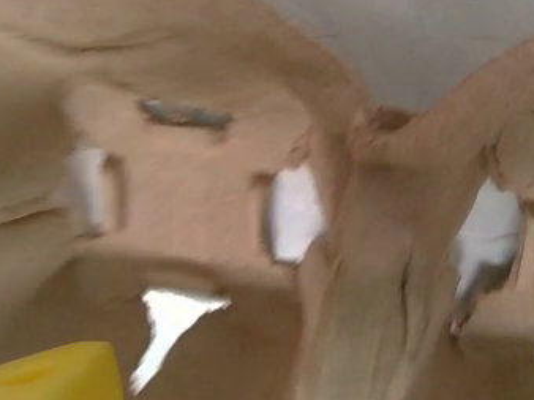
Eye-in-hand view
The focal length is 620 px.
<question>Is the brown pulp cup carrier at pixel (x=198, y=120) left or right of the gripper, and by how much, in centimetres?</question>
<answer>About 3.3 centimetres left.</answer>
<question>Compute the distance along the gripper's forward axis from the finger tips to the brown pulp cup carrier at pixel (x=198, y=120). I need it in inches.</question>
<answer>It's 2.5 inches.</answer>
